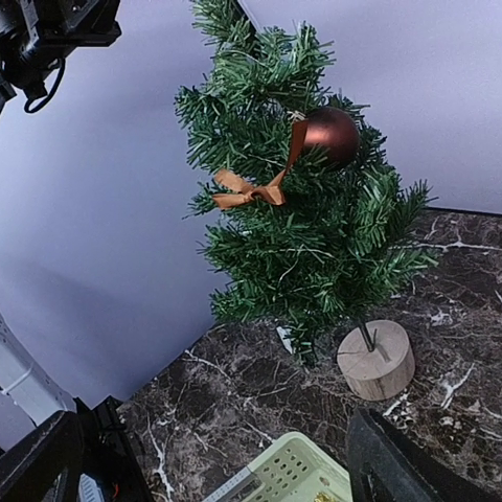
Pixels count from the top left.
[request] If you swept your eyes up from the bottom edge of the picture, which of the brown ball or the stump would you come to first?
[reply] The stump
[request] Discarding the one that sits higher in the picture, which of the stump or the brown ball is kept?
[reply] The stump
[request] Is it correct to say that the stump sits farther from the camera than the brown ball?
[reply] Yes
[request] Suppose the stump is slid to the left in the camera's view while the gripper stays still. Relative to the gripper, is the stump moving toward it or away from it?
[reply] Toward it
